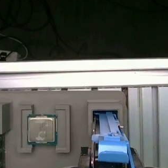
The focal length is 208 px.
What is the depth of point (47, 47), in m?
1.120
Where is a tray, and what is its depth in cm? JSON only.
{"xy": [77, 105], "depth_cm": 27.1}
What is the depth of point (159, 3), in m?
1.130
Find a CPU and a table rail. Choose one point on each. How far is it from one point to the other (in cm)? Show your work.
CPU: pixel (41, 129), depth ≈ 25.9 cm
Table rail: pixel (97, 74), depth ≈ 28.0 cm
Gap across the image ≈ 9.9 cm
Depth gap = 28.0 - 25.9 = 2.1 cm
Distance = √(gap across the image² + depth gap²) = √(9.9² + 2.1²) = 10.1 cm
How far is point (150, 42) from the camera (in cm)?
112.6
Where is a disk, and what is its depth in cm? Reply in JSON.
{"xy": [110, 149], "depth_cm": 13.2}
